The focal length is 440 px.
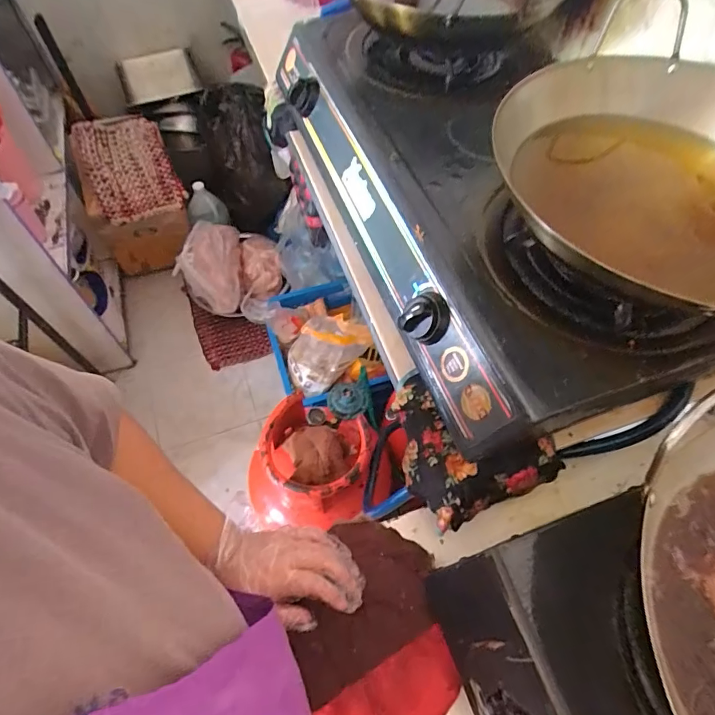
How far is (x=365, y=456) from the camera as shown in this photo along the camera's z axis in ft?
2.534

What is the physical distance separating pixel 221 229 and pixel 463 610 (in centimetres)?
135.6

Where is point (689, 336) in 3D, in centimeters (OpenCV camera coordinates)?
(30.4, -1.9, 40.2)

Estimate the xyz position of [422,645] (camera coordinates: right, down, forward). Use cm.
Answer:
(6.3, 27.9, 42.6)

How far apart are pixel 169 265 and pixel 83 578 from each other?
1663 mm

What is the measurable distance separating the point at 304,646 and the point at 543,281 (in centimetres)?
41.7

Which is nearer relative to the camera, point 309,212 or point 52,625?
point 52,625

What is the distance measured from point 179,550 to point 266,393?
1.203 m

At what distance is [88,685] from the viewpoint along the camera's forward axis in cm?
15.9

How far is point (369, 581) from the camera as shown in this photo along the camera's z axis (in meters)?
0.444

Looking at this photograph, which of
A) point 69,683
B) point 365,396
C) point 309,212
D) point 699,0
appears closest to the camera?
point 69,683

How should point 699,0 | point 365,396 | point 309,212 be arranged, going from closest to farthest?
1. point 699,0
2. point 365,396
3. point 309,212

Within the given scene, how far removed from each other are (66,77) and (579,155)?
1956 mm

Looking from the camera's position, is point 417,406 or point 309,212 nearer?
point 417,406

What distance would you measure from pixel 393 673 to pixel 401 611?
53 millimetres

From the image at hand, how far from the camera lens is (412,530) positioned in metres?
0.487

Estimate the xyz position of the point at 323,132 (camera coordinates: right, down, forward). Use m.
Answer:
(-0.051, -0.338, 0.660)

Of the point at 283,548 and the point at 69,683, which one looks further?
the point at 283,548

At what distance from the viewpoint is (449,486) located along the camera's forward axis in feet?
1.419

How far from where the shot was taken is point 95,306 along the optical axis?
52.40 inches

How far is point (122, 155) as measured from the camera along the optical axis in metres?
1.488

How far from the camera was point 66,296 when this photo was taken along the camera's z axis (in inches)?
45.44

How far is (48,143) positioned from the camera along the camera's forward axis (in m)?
1.380
